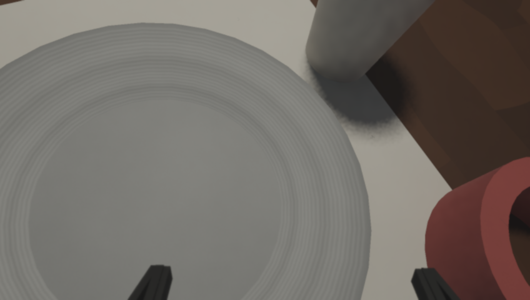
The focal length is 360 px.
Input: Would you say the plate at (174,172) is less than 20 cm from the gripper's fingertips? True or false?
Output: True
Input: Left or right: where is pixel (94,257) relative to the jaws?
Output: Left
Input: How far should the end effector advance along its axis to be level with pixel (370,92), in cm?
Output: 17.1 cm
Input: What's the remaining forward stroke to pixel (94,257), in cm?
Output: 4.8 cm
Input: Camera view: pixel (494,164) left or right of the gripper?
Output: Right
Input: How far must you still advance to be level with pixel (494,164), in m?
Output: 0.139 m
